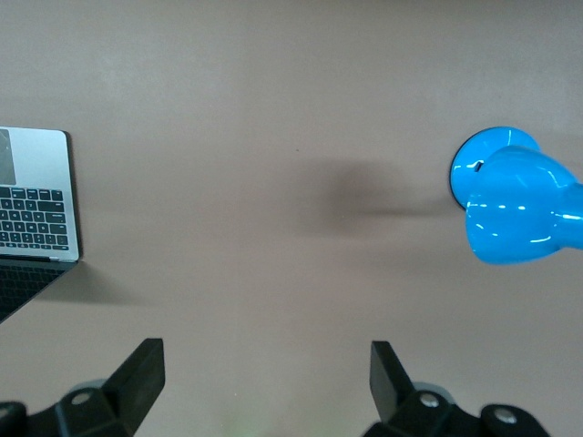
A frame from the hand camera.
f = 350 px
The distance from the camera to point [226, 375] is 64.8 centimetres.
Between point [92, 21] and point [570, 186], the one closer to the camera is point [570, 186].
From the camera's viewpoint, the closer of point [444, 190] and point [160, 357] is point [160, 357].
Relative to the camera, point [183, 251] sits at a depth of 58.6 centimetres.
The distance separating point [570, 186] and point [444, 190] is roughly 27.4 centimetres.
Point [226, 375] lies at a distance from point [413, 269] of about 38.8 centimetres.
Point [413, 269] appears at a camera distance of 59.6 centimetres.
